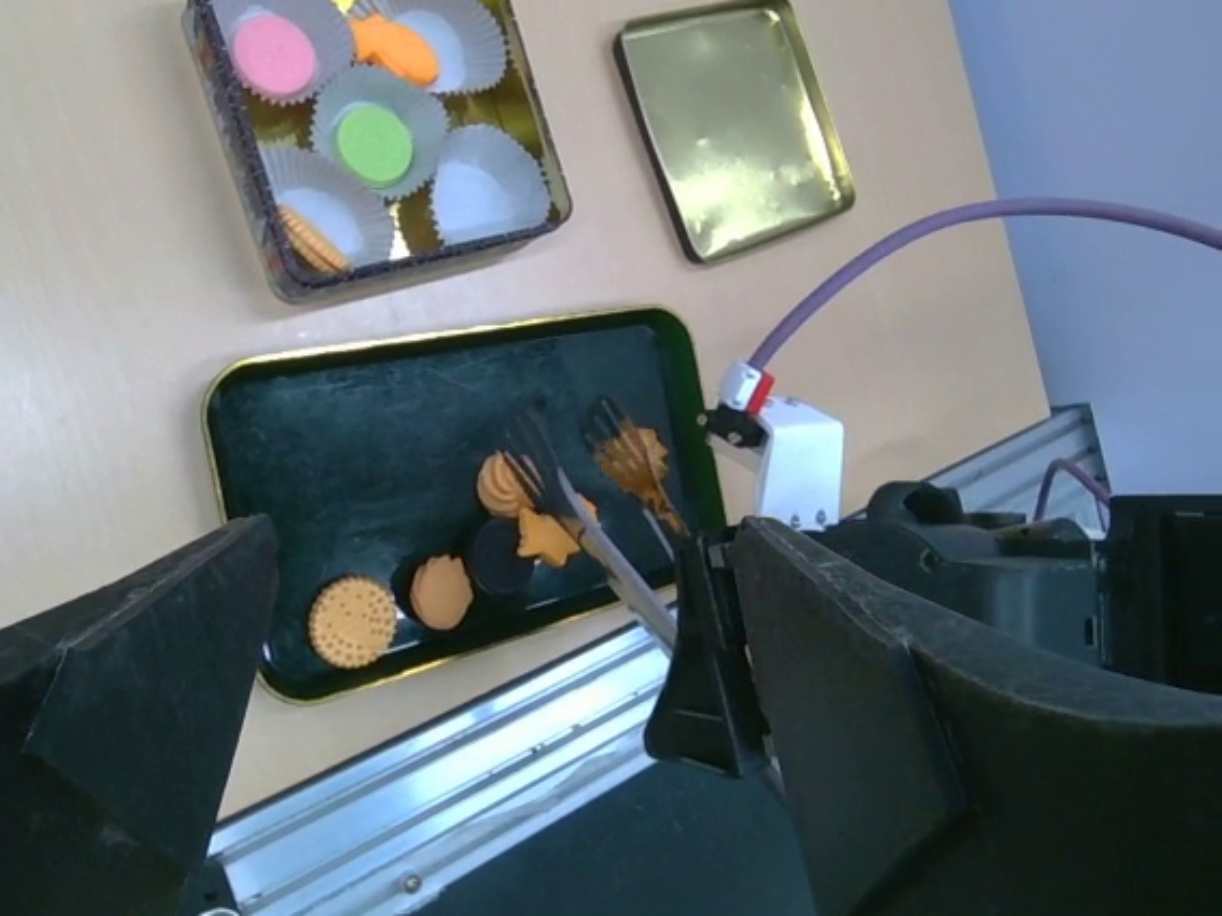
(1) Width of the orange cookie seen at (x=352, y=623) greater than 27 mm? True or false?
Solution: True
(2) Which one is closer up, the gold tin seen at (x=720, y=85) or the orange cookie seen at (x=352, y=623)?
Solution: orange cookie
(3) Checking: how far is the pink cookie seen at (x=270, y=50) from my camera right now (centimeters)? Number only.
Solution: 45
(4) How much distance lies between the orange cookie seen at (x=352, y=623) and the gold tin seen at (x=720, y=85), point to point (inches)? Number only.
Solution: 18
